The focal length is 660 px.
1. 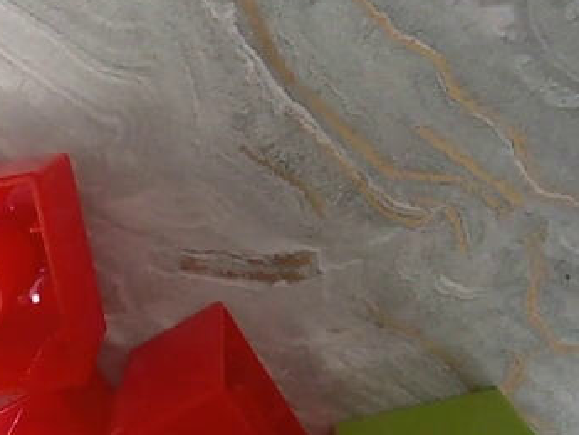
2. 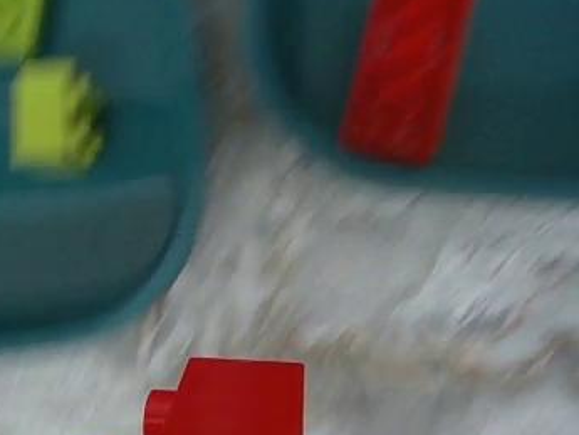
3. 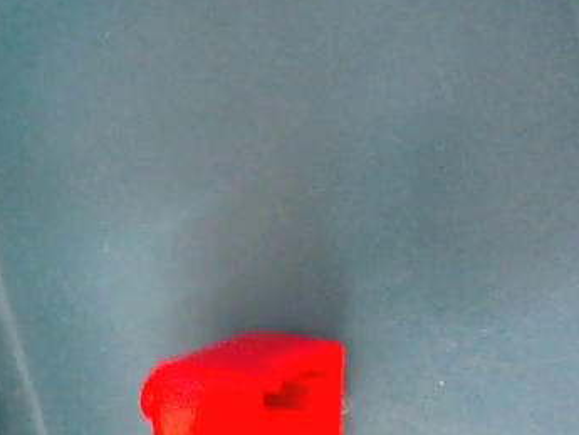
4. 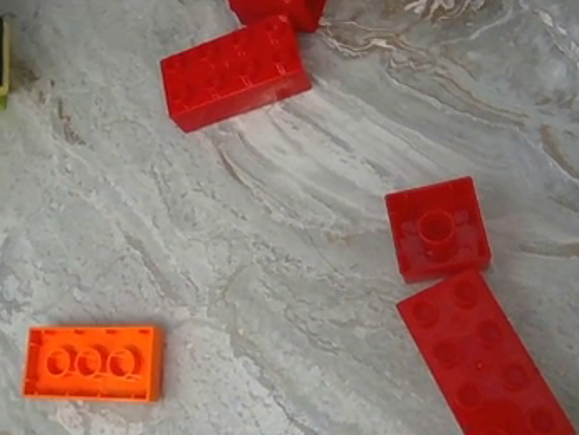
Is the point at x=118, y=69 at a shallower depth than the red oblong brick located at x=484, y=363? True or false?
false
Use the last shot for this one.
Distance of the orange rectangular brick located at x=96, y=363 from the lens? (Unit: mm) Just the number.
279
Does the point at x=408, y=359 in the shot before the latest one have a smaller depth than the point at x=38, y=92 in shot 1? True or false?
false
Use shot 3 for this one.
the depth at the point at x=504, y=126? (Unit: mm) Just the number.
118
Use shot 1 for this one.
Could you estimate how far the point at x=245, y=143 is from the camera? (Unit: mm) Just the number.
109
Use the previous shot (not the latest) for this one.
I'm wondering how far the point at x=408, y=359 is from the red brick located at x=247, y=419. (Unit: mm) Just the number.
42
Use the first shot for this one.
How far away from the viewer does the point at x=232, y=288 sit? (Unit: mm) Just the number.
115
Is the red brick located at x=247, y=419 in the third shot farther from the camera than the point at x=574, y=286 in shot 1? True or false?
false
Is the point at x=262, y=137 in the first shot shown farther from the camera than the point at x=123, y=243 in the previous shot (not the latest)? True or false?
false
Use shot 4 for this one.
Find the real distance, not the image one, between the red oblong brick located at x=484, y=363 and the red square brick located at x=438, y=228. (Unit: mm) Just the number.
50
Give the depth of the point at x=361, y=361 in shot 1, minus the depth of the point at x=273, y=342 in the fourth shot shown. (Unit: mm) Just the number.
-151
